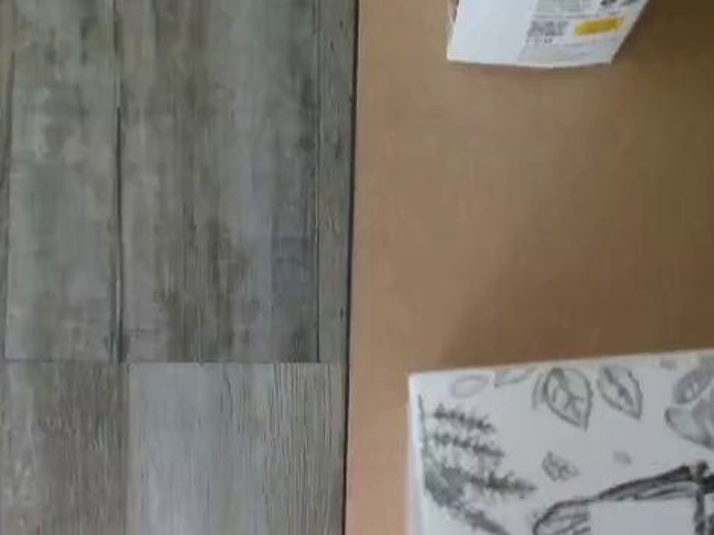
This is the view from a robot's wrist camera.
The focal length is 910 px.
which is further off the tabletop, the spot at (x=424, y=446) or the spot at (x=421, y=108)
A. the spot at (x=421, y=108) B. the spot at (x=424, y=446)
B.

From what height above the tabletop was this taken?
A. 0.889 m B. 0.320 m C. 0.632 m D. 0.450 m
B.

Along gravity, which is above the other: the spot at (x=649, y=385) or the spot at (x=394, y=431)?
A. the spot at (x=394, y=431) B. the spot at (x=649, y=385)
B.

